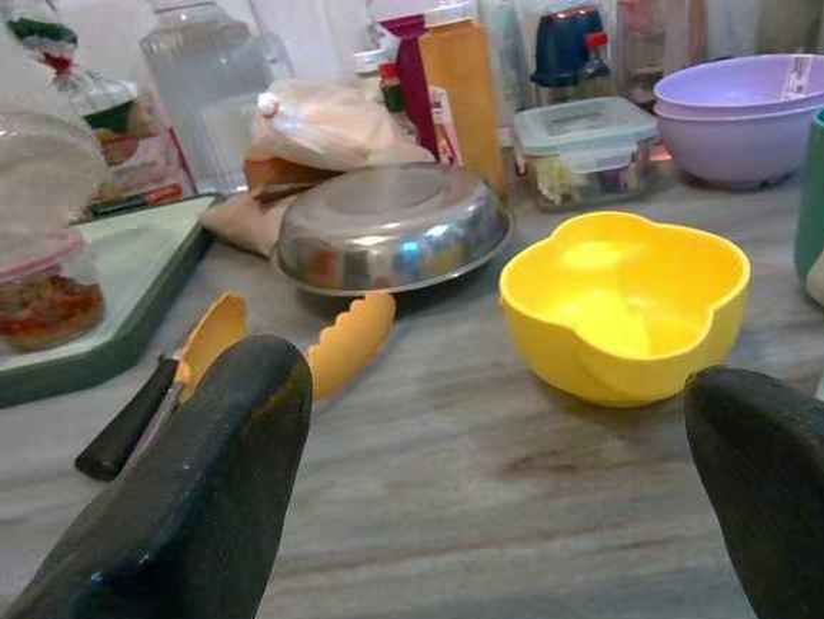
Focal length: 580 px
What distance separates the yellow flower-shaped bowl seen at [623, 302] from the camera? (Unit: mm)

304 mm.

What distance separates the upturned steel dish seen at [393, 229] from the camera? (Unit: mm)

364 mm.

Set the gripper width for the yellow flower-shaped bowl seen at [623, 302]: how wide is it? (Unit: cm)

10.3 cm.

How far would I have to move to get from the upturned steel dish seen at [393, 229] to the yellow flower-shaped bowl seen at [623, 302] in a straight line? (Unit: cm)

15.0 cm.

